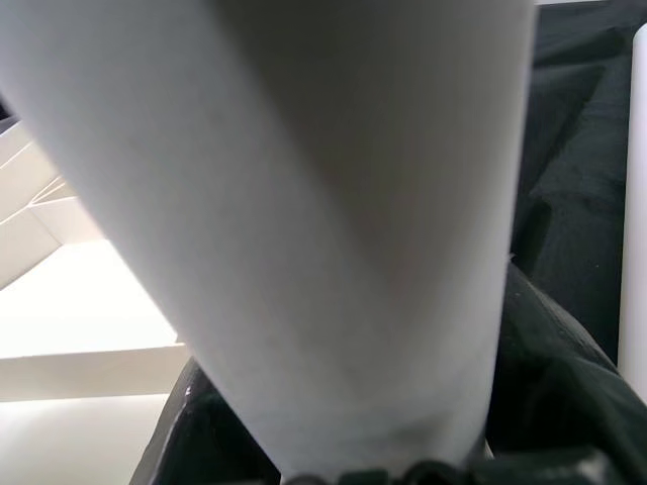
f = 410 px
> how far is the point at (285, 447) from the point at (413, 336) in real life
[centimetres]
2.6 centimeters
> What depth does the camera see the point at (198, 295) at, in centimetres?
5.3 centimeters
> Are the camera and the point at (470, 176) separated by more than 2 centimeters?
Yes
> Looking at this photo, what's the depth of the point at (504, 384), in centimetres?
6.1 centimeters
